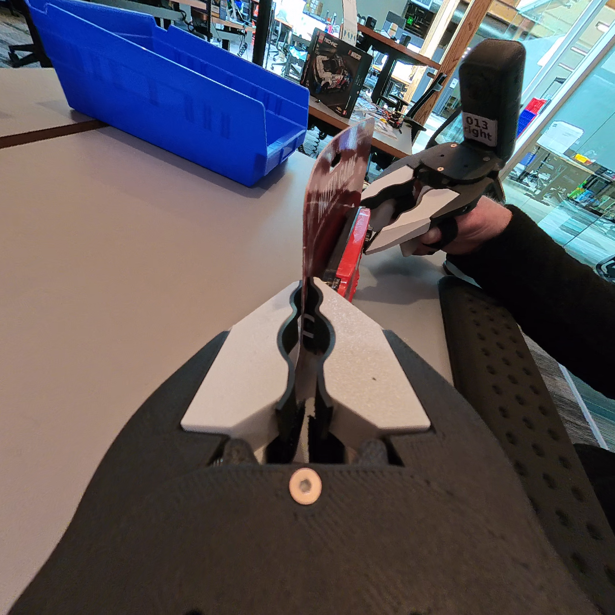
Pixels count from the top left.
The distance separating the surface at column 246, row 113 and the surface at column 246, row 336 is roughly 31.1 cm.
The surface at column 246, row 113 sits 29.5 cm from the camera.
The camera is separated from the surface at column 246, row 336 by 9.2 cm.
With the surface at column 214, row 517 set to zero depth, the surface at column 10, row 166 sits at 20.1 cm.
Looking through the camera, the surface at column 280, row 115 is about 46.1 cm away.
